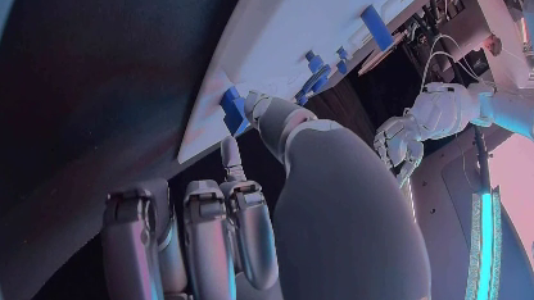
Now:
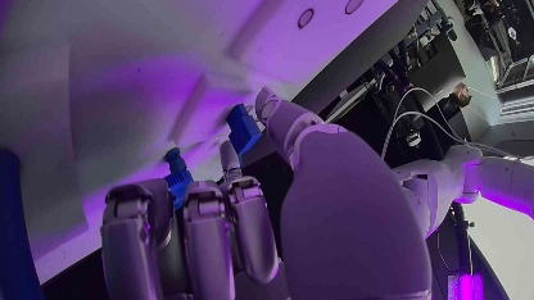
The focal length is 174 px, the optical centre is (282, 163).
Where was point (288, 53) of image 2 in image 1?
[391, 13]
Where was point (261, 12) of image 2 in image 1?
out of view
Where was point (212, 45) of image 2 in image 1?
[380, 8]
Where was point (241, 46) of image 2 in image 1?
[385, 10]
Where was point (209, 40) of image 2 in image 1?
[381, 6]
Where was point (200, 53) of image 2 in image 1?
[378, 9]
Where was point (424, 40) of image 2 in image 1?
out of view
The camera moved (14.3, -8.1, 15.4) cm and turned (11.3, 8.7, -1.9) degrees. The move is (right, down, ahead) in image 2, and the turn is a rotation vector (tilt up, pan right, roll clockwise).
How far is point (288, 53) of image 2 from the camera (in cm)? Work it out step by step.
In image 1: (391, 13)
Lens distortion: too large to triangulate
Estimated depth ≈ 11.6 cm
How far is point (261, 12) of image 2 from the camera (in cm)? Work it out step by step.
In image 1: out of view, so can't triangulate
Estimated depth ≈ 7.4 cm
